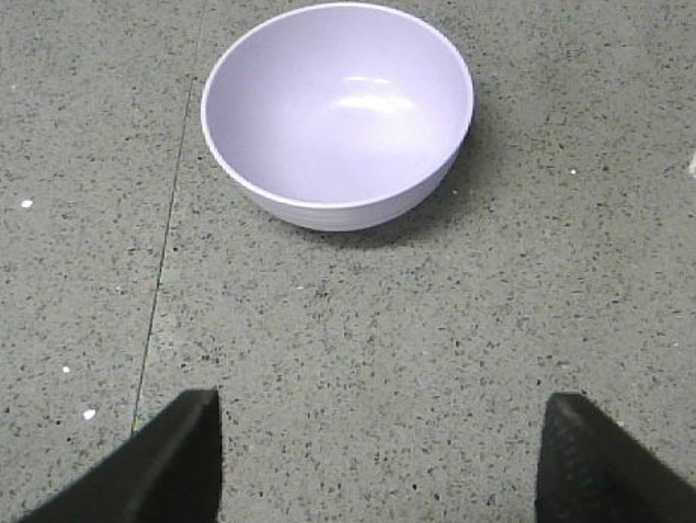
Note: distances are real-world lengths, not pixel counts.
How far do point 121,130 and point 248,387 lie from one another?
183 mm

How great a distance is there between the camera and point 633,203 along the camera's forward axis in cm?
38.8

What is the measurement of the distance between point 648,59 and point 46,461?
389mm

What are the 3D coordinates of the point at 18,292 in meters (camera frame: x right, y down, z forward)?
(-0.166, 0.016, 0.391)

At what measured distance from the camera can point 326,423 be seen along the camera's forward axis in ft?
1.118

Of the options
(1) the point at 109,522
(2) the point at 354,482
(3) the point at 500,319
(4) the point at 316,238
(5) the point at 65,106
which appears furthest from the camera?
(5) the point at 65,106

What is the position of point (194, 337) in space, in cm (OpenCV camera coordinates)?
(-7.5, 3.7, 36.9)

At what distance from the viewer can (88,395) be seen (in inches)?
14.13

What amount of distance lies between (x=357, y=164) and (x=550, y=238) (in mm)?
110

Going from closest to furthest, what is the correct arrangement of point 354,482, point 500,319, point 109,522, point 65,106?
point 109,522
point 354,482
point 500,319
point 65,106

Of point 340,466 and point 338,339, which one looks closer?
point 340,466

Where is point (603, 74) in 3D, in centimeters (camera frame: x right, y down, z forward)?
(15.1, -11.0, 43.7)

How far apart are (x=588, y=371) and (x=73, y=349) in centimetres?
24.6

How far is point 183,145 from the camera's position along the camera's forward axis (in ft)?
1.419

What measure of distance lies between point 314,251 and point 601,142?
0.171 meters

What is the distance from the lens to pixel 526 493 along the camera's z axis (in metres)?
0.317

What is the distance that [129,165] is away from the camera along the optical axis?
1.406 ft

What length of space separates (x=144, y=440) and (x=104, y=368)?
0.930 feet

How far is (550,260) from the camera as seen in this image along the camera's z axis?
1.228 feet

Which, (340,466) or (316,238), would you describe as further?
(316,238)

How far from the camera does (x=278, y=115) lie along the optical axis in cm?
41.2

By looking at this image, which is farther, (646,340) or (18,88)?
(18,88)

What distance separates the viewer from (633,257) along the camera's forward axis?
0.372 m
